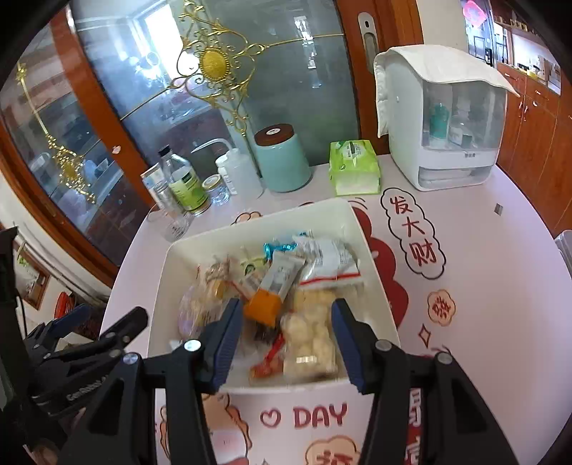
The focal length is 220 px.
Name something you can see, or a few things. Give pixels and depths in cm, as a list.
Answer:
- orange-ended bar [277, 282]: 30.2 cm
- white rectangular tray [371, 264]: 24.0 cm
- silver chip bag [327, 255]: 28.6 cm

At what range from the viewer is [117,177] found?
1188mm

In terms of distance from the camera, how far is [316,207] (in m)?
0.326

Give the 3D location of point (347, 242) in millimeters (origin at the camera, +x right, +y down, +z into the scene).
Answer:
(102, -6, 360)

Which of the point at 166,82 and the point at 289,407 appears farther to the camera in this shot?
the point at 166,82

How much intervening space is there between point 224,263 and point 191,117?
378 millimetres

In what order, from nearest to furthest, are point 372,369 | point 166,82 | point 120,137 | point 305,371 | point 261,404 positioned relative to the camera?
point 372,369 → point 305,371 → point 261,404 → point 166,82 → point 120,137

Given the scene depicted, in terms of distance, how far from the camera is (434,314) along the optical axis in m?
0.254

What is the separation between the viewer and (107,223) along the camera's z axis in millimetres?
1015

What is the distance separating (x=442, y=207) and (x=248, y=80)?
0.500m

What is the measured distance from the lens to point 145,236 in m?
0.568

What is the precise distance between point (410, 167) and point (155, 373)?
0.479m

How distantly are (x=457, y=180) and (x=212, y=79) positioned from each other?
0.599m

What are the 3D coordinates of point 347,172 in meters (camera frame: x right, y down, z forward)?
(0.118, -0.144, 0.397)

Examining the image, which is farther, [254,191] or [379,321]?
[254,191]

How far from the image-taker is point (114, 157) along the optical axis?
455 millimetres

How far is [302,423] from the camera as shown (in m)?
0.216

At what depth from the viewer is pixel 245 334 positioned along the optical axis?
27.6 cm
